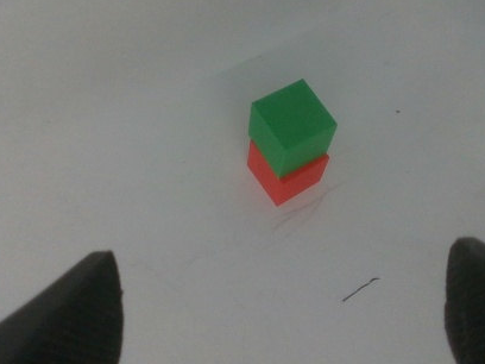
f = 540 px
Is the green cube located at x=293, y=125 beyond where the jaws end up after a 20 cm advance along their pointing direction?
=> Yes
